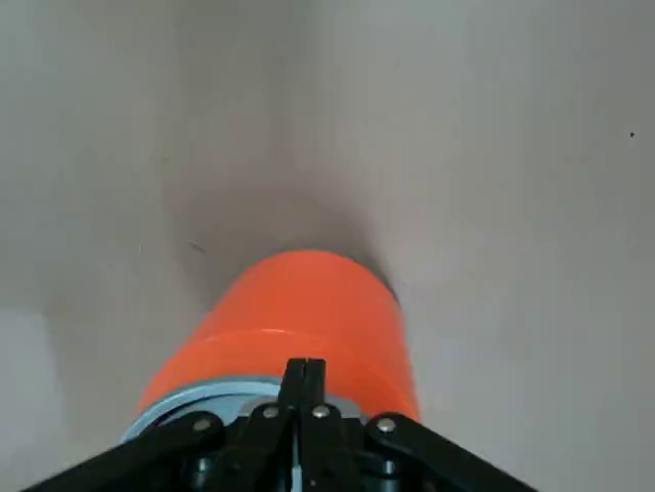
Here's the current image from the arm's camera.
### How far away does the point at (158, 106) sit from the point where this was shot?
approximately 13.5 inches

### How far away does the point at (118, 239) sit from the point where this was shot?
approximately 14.8 inches

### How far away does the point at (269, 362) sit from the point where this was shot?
approximately 6.6 inches

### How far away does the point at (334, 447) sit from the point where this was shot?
approximately 3.5 inches

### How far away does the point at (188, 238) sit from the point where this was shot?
approximately 14.7 inches

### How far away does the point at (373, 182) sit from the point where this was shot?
approximately 13.8 inches

